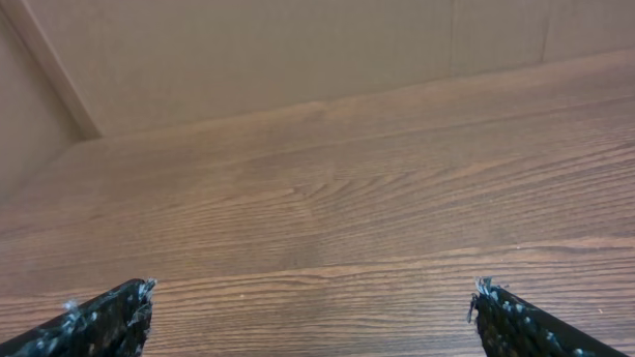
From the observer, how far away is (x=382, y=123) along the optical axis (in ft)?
1.59

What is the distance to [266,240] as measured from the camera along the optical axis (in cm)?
33.6

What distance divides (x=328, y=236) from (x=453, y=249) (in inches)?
4.38

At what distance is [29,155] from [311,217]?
0.56 meters

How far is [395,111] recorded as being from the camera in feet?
1.68

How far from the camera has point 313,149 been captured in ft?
1.52

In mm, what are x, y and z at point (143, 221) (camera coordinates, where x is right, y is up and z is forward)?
(-209, -52, 403)

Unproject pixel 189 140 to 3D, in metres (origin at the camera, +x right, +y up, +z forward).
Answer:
(-0.217, 0.065, 0.570)

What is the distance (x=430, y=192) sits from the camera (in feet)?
1.13

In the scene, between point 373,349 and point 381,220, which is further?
point 381,220

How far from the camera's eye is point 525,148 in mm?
373

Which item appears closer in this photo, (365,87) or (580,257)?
(580,257)

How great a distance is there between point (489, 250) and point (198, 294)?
25.1cm

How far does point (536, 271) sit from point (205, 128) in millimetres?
528

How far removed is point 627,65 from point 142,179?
2.372ft

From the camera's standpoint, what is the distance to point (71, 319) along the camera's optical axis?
0.07 meters

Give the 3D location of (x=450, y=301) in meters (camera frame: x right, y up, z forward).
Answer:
(0.097, -0.090, 0.244)

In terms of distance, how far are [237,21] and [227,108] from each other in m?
0.15

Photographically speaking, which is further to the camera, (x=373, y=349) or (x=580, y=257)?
(x=580, y=257)

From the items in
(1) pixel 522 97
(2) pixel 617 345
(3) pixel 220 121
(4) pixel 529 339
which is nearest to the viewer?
(4) pixel 529 339

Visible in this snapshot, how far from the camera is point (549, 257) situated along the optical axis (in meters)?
0.26

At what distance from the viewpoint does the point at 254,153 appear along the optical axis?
487 mm

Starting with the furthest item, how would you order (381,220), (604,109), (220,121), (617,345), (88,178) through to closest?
(220,121)
(88,178)
(604,109)
(381,220)
(617,345)
